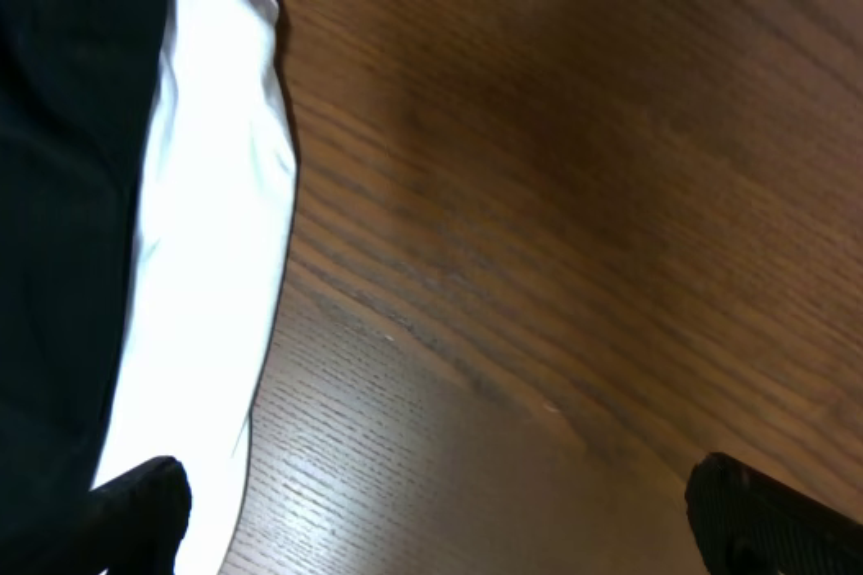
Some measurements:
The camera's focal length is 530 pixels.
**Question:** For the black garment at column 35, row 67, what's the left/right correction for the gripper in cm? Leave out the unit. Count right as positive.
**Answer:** -15.5

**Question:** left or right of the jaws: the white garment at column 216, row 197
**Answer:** left

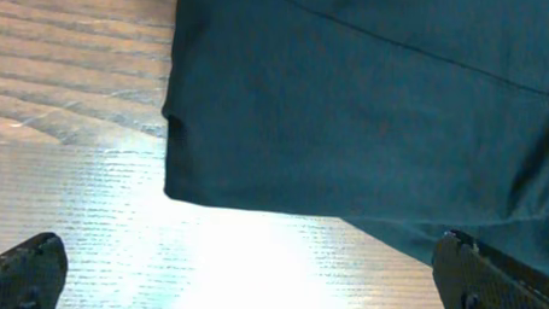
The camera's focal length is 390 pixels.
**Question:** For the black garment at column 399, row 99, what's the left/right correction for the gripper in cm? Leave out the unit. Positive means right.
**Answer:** 8.9

